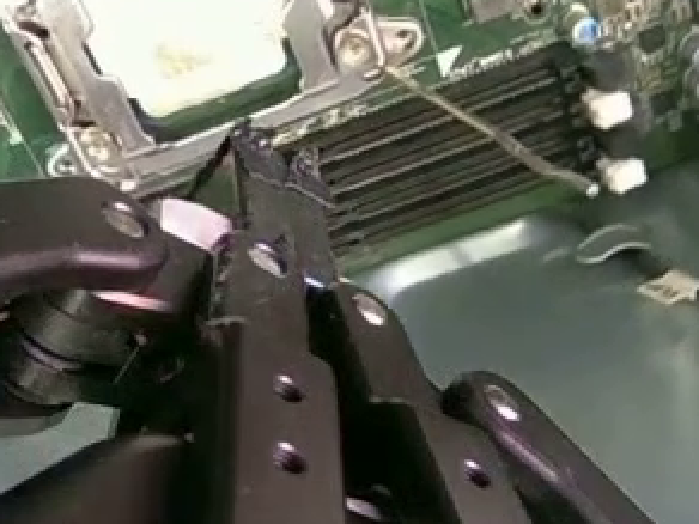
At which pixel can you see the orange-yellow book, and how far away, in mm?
Orange-yellow book not visible
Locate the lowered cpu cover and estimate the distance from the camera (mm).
(41, 37), 220 mm
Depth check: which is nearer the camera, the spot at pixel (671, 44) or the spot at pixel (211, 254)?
spot at pixel (211, 254)
